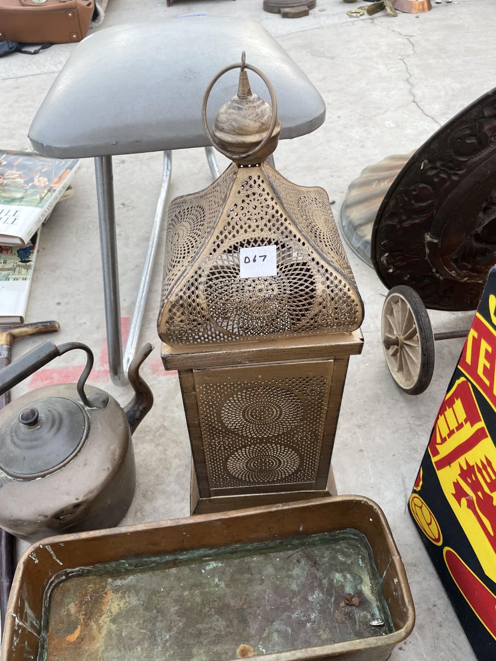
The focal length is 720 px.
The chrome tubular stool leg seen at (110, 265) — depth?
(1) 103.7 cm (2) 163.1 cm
(1) 103.7 cm
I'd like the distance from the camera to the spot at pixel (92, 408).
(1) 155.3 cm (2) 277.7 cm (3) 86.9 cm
(3) 86.9 cm
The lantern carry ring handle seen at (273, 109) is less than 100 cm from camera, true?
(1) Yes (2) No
(1) Yes
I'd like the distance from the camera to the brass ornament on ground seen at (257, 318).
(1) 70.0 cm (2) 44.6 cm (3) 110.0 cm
(1) 70.0 cm
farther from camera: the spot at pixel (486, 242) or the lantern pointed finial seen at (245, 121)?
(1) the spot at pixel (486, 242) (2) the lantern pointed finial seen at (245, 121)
(1) the spot at pixel (486, 242)
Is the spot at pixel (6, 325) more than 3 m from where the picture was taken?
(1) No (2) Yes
(1) No
